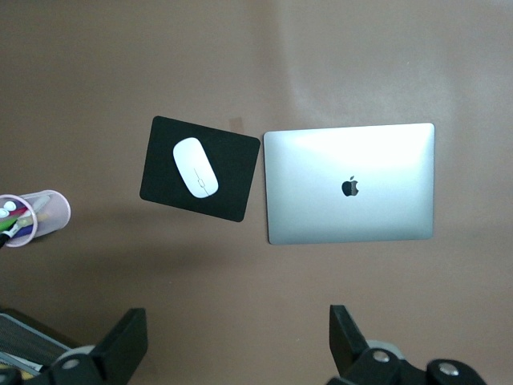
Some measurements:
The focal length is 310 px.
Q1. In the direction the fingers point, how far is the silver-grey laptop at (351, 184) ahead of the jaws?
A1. 40.9cm

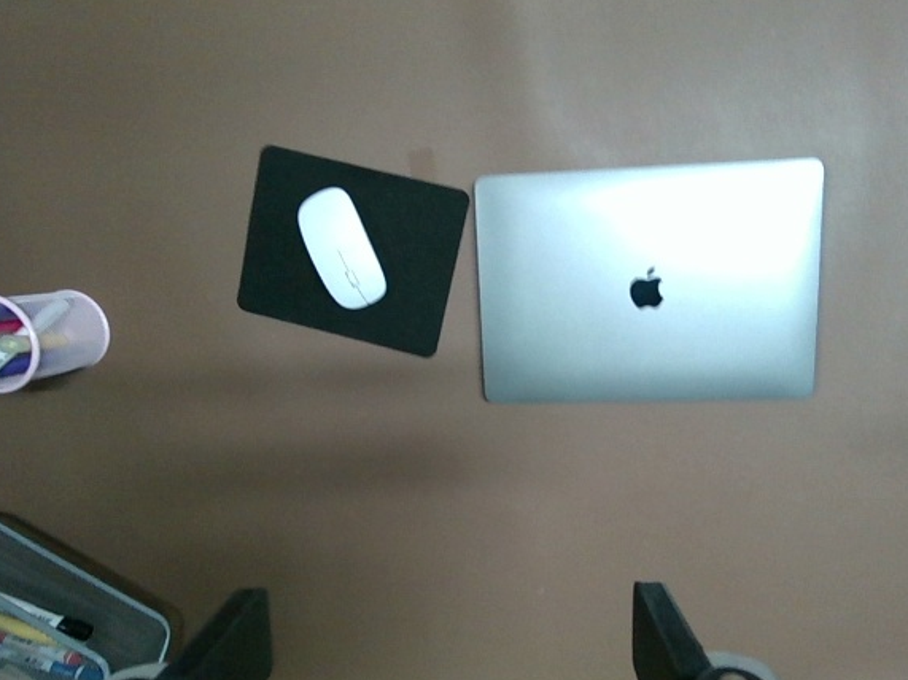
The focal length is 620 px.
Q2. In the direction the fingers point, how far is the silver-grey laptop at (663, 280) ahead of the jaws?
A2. 40.3cm

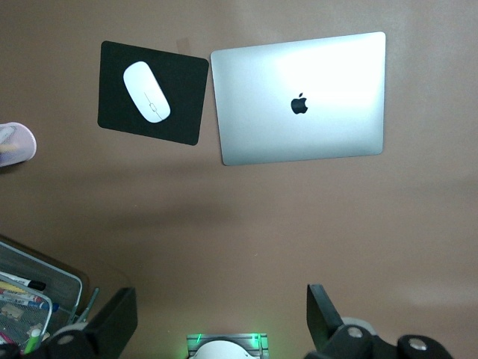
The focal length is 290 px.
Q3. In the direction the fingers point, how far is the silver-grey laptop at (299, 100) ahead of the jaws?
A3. 38.0cm

